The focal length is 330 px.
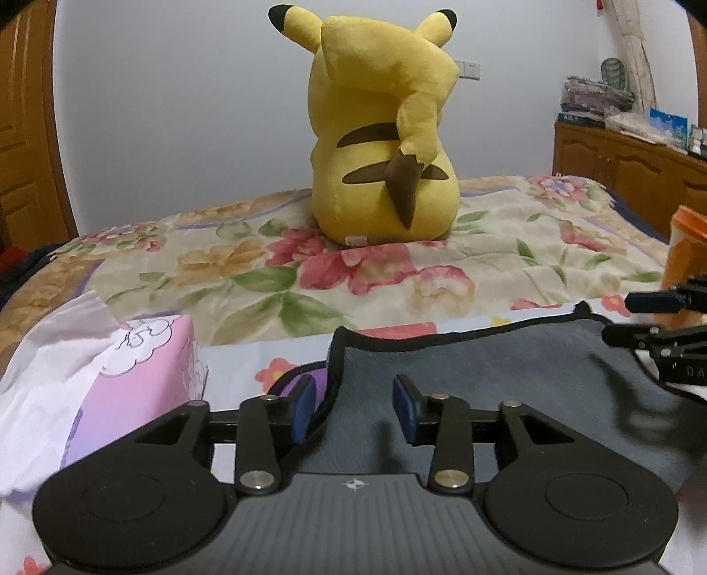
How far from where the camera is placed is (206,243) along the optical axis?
1.730ft

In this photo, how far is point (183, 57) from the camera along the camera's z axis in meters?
0.95

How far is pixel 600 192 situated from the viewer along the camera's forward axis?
70.7cm

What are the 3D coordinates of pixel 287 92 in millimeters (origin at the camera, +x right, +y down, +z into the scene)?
(-296, -904, 1150)

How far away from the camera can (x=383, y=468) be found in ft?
0.51

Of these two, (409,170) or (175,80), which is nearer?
(409,170)

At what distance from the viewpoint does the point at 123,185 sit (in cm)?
118.4

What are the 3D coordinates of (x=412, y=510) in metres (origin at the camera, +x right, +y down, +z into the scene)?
(0.010, 0.037, 0.051)

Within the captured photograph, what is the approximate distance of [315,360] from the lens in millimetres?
243

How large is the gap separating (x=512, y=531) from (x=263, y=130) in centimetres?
148.1

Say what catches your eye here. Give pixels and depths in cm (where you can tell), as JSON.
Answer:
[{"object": "yellow Pikachu plush", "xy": [380, 133], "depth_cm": 40.7}, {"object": "wooden cabinet", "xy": [628, 173]}, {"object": "dark grey towel", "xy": [508, 376], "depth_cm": 20.7}, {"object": "pink tissue box", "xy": [133, 385], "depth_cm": 13.9}]

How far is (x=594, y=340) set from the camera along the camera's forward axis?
227 millimetres

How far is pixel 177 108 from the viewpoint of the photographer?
1.07 m

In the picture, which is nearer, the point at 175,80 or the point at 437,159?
the point at 437,159

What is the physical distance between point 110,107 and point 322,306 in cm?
154.4

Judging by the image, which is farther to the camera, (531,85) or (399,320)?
(531,85)

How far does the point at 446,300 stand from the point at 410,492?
308mm

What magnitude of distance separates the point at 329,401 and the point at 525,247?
409 mm
